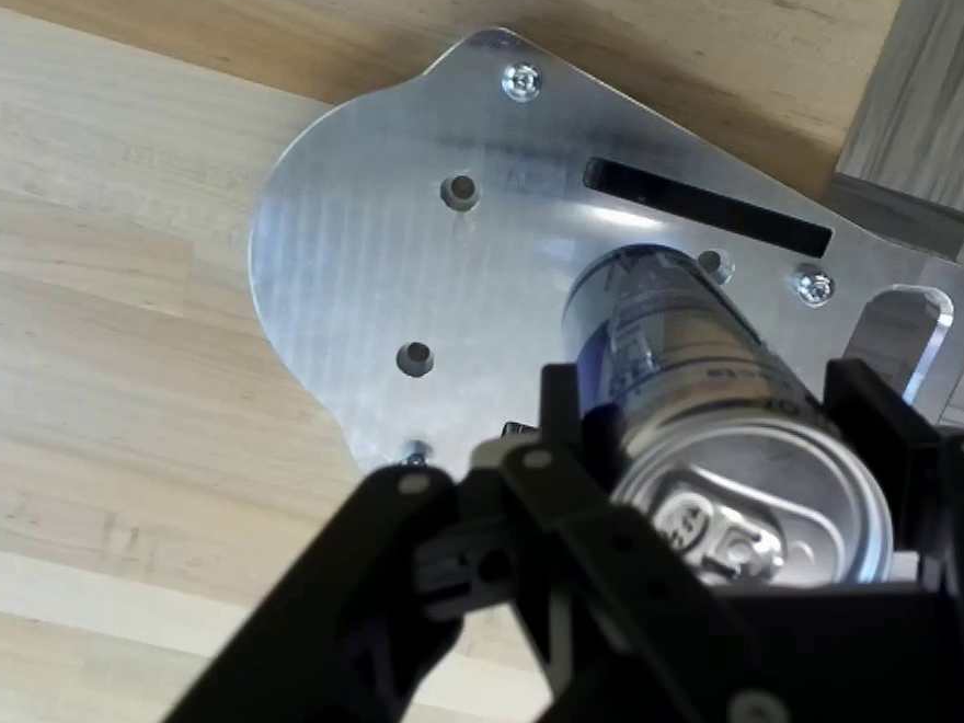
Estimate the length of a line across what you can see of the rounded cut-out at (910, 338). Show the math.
Physical size ≈ 3.6 cm
Endpoints: (861, 314), (938, 353)
Size in the image = sqrt((938 - 861)^2 + (353 - 314)^2) = 86 px
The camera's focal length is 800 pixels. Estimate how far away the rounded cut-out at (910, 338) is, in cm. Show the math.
Distance from the camera = focal length * physical size / size in the image = 800 * 3.6 / 86 = 33.5 cm
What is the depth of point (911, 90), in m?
1.012
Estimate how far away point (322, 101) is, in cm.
29.7
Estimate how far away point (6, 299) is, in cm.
32.0
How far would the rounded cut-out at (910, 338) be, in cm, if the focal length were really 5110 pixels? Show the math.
Distance from the camera = focal length * physical size / size in the image = 5110 * 3.6 / 86 = 213.9 cm
